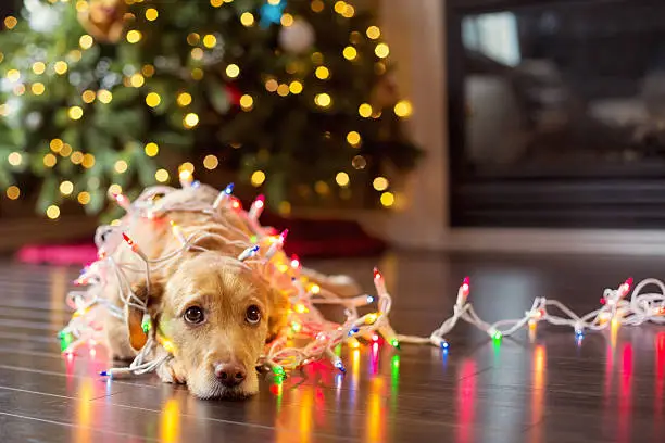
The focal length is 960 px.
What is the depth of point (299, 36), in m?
4.047
